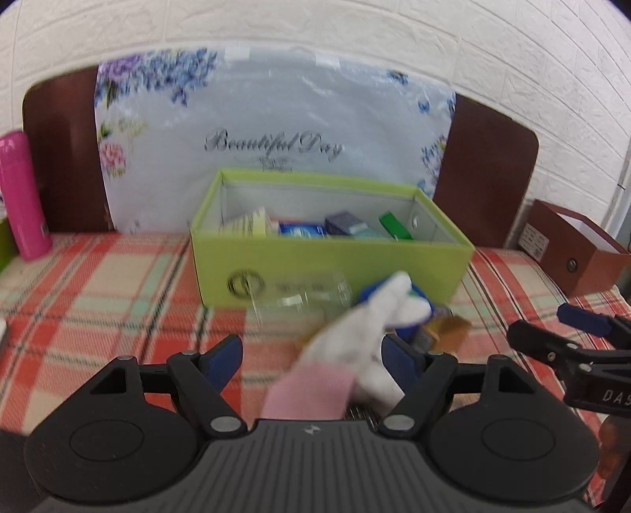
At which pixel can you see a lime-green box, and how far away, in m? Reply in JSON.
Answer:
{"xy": [339, 264], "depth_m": 0.261}

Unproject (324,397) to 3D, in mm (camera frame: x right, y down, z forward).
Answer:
(8, 84, 176)

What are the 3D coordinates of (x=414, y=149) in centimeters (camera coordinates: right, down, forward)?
(14.2, -16.2, 36.3)

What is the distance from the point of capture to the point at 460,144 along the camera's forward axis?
36.5 centimetres

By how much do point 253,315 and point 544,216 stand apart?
54.4 centimetres

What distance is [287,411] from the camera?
0.579ft

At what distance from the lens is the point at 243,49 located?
267mm

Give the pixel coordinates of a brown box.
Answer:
[571,252]

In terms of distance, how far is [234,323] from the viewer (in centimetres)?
27.2

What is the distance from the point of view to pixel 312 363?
0.20 metres

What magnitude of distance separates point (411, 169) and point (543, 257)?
33.2cm

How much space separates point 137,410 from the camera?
5.8cm

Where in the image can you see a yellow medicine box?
(250, 227)

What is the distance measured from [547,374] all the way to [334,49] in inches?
19.04

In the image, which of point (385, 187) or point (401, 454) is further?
point (385, 187)

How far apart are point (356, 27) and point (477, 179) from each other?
0.960 feet

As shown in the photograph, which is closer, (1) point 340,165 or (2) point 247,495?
(2) point 247,495

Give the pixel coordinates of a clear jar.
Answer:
[303, 296]

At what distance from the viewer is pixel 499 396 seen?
0.203 feet

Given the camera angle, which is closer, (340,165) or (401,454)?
(401,454)

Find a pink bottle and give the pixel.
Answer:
(22, 193)

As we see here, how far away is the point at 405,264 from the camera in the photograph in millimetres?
269
